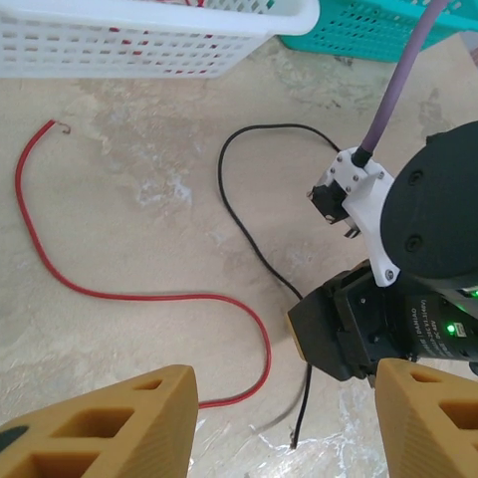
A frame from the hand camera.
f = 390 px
1. If the gripper is at the image centre, which way, right or left, must it move in the image to reach the white basket @ (19,39)?
Left.
2. Which side edge of the image, left or right, would the teal basket @ (373,29) reach first if pushed sideways along the shortest route out?
Right.
